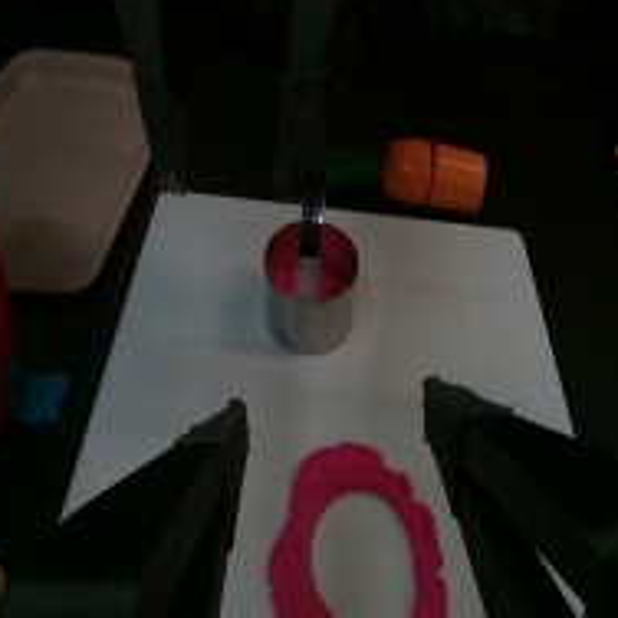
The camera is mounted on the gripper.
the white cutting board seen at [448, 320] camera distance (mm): 322
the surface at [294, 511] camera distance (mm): 246
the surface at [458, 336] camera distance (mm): 314
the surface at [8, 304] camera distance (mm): 251
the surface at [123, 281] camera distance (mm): 325
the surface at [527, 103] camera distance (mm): 477
